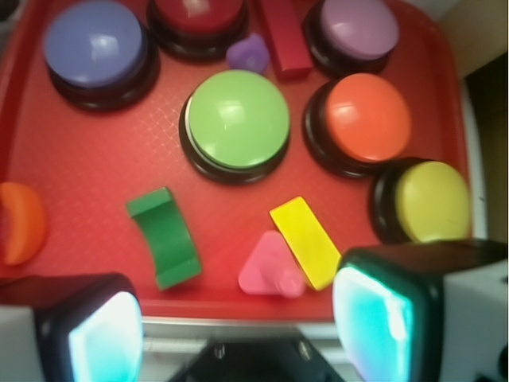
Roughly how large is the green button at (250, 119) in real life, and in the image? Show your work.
True size ≈ 6.9 cm
Opposite edges: (188, 119), (289, 119)
Size in pixels = 289 - 188 = 101 px
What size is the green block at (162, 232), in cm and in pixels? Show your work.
True size ≈ 5.9 cm
Opposite edges: (147, 194), (182, 281)
Size in pixels = √((182 - 147)² + (281 - 194)²) = 94 px
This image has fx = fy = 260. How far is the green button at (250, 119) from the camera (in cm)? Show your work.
Depth = focal length × true size / size in pixels = 260 × 6.9 / 101 = 17.8 cm
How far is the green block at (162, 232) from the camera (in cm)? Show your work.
Depth = focal length × true size / size in pixels = 260 × 5.9 / 94 = 16.3 cm
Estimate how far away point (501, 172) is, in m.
0.245
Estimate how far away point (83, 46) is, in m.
0.172
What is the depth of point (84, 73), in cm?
17.3
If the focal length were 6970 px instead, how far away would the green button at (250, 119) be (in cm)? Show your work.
Depth = focal length × true size / size in pixels = 6970 × 6.9 / 101 = 476.2 cm
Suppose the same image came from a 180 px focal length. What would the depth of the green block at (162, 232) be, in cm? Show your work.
Depth = focal length × true size / size in pixels = 180 × 5.9 / 94 = 11.3 cm
